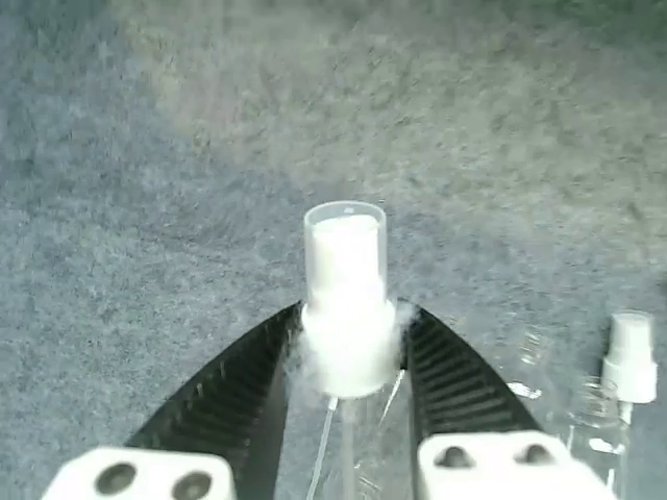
Who's farther from the camera here, the surface at <134, 241> or the surface at <151, 442>? Answer in JSON. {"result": "surface at <134, 241>"}
For this photo, is the surface at <527, 22> or the surface at <15, 431> closer to the camera? Answer in JSON. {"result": "surface at <527, 22>"}
What's the depth to the surface at <113, 272> in centimetres? No need to be exact. Answer in JSON. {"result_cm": 24}
How far away from the viewer does the surface at <102, 386> sit in centimetres? No need to be exact. Answer in JSON. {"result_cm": 25}
In the actual world, the surface at <15, 431> is how far from the surface at <134, 241> in centimetres? No need to be exact. Answer in JSON. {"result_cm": 13}
I want to know how far the surface at <38, 74> is from the camera. Give it in centimetres. No need to be exact. Answer in JSON. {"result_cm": 23}
Please determine how far apart the surface at <151, 442> and the surface at <102, 386> are. Give it in centimetres. No need to be exact. Answer in JSON. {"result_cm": 19}
